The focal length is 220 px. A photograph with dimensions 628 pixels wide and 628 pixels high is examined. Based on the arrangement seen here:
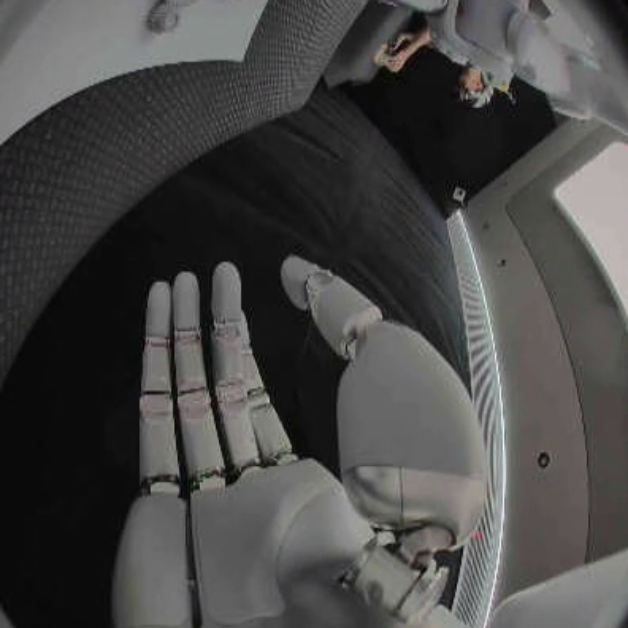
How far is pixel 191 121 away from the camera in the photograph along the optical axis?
8.38 inches

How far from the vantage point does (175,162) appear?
0.236m

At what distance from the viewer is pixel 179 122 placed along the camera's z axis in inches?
7.66

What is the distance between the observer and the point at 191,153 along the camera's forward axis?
257 mm

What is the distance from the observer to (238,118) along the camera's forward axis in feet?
1.044

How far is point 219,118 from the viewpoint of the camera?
0.874ft

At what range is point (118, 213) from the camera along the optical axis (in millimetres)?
178

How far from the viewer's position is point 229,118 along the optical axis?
290 mm
